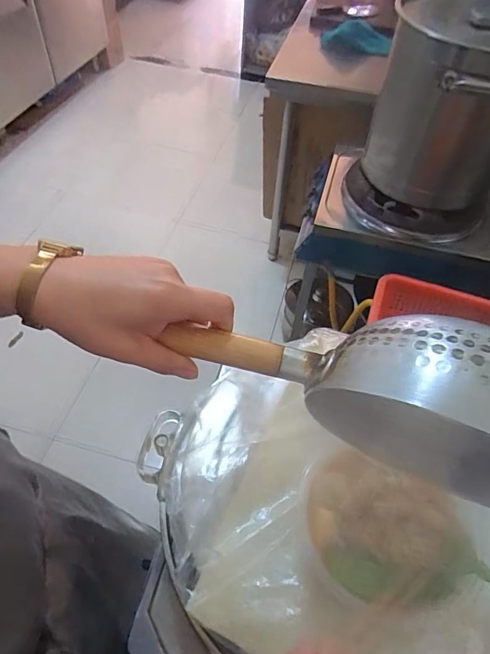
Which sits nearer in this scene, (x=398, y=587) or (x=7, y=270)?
(x=7, y=270)

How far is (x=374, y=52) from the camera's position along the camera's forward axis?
147.7 centimetres

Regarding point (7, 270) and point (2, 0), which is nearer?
point (7, 270)

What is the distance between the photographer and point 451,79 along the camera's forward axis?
0.823 meters

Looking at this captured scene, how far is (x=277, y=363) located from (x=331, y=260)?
0.965 m

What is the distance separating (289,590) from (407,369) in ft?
0.894

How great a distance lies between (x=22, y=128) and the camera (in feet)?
8.125

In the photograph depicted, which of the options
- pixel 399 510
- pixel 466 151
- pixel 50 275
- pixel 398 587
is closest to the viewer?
pixel 50 275

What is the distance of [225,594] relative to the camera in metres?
0.396

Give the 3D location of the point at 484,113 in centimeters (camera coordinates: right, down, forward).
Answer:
(46.3, -41.0, 86.7)

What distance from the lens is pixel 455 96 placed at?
0.846 m

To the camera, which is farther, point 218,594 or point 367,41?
point 367,41

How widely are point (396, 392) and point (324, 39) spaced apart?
5.281ft

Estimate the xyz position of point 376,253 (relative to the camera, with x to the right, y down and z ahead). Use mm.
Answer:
(340, -185, 1141)

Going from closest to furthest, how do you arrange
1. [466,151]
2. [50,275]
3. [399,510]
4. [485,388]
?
[485,388]
[50,275]
[399,510]
[466,151]

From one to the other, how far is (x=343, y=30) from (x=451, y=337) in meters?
1.543

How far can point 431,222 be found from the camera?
3.488 ft

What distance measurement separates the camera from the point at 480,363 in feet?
0.736

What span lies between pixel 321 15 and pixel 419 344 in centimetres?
178.9

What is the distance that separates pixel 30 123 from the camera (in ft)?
8.162

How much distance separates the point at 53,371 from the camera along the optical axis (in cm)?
163.3

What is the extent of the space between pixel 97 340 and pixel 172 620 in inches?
15.40

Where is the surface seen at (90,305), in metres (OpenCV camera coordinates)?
(-0.090, -0.012, 0.260)
